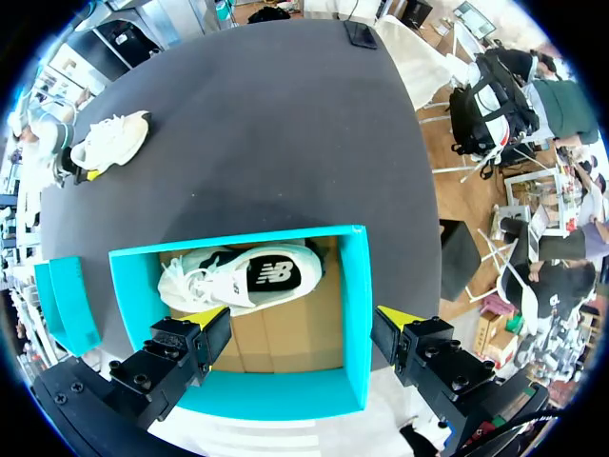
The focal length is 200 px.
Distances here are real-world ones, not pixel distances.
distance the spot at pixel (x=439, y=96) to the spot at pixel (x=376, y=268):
1.760 meters
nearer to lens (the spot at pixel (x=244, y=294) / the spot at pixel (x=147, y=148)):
the spot at pixel (x=244, y=294)
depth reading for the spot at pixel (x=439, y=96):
1.112 meters
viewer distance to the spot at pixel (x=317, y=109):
0.351 meters
